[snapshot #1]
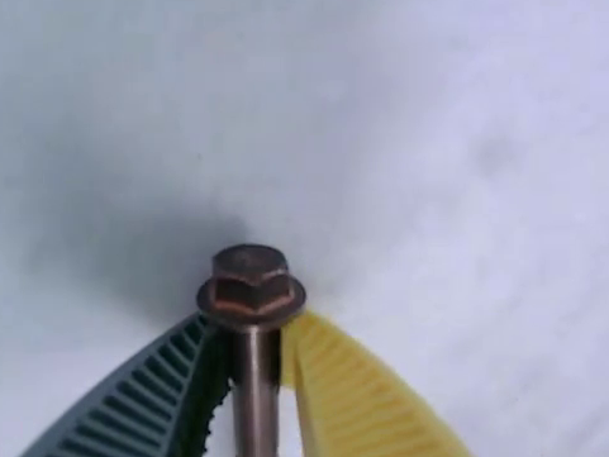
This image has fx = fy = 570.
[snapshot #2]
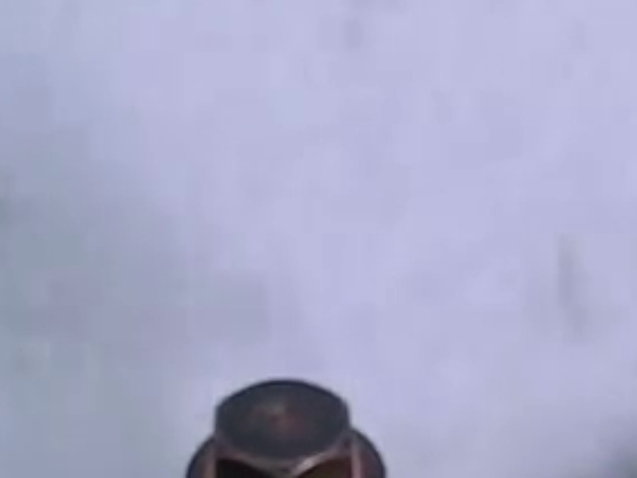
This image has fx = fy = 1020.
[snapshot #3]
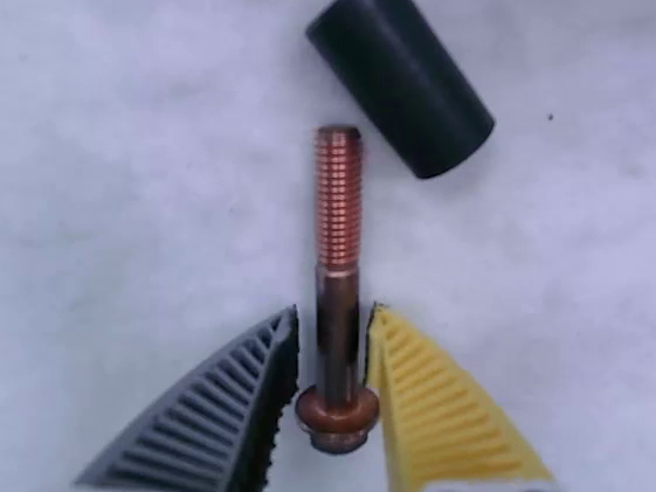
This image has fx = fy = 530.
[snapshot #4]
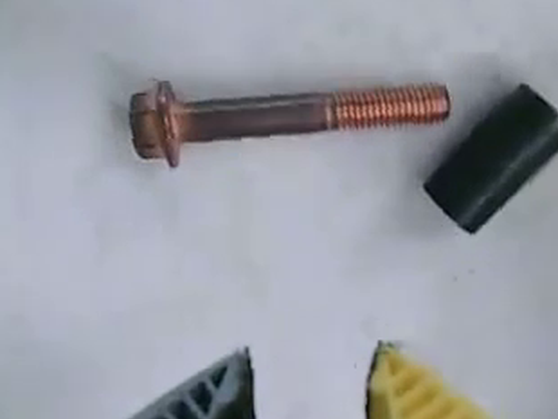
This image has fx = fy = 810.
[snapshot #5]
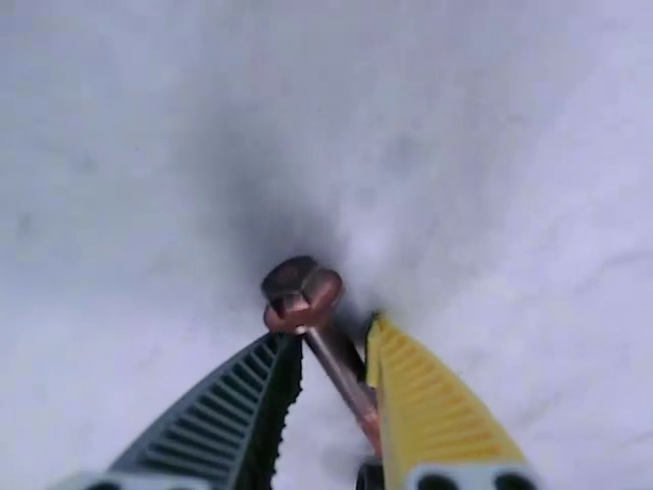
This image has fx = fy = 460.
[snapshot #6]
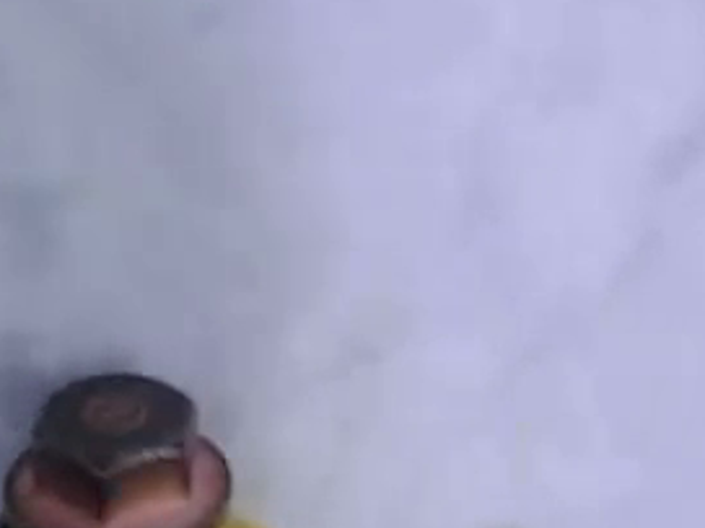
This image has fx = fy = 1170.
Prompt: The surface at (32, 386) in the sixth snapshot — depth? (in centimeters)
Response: about 11.2 cm

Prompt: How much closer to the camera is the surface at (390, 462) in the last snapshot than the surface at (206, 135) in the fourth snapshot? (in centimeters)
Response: 8.1 cm

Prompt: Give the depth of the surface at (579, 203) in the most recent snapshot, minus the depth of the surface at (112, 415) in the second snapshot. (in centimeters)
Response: -4.9 cm

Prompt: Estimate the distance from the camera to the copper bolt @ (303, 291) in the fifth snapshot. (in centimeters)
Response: about 11.0 cm

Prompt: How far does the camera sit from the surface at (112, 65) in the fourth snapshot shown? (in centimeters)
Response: about 20.6 cm

